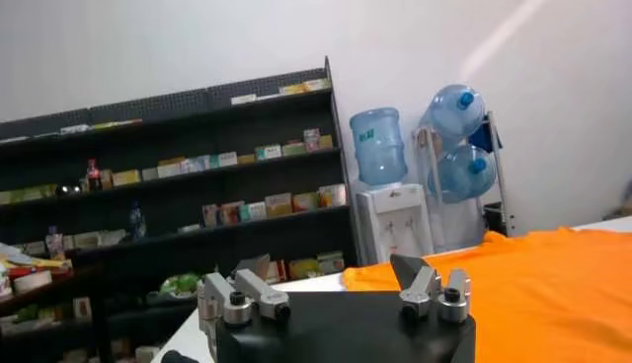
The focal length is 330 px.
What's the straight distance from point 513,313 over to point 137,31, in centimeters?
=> 228.7 centimeters.
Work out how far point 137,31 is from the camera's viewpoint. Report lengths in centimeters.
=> 192.3 centimeters.
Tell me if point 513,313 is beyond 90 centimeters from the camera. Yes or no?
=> No.
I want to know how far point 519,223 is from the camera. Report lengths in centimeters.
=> 206.5 centimeters.
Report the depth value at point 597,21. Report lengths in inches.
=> 79.5 inches.
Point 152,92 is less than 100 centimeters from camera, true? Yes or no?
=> No.
